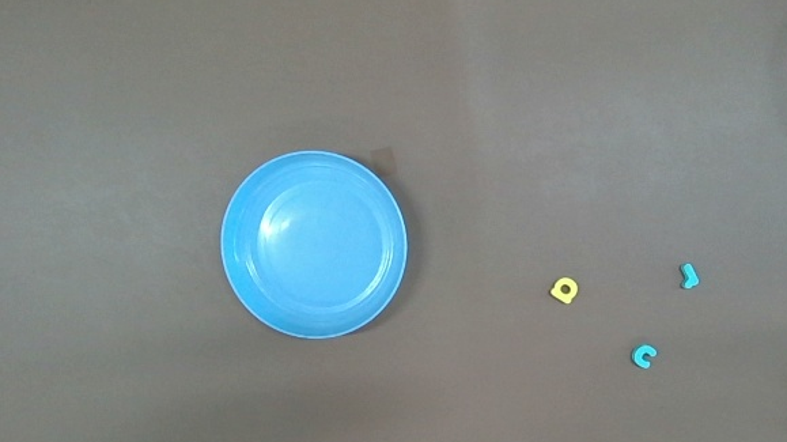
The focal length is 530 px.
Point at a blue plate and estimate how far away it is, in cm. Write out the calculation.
Pixel: (314, 244)
Edges: (247, 177), (381, 311)
Span in pixels = √((381 - 247)² + (311 - 177)²) = 190 px
Actual span ≈ 19.9 cm
Distance = focal length × actual span / span in pixels = 530 × 19.9 / 190 = 55.5 cm
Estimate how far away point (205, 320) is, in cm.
59.2
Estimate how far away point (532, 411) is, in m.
0.588
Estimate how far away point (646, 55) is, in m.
0.552
